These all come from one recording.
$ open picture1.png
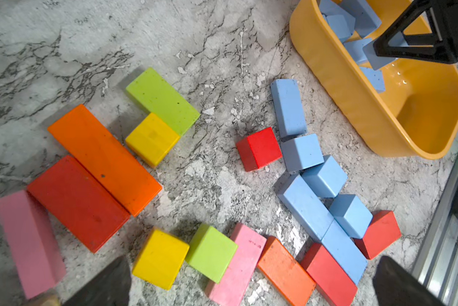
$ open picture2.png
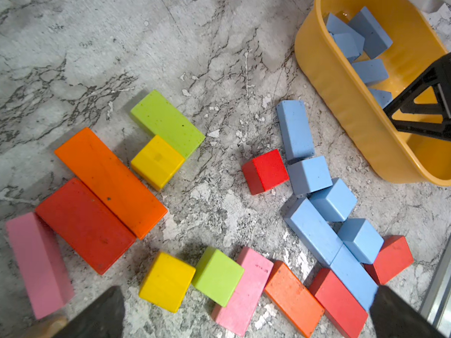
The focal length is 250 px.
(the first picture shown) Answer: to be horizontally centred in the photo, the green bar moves right.
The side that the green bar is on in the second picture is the left.
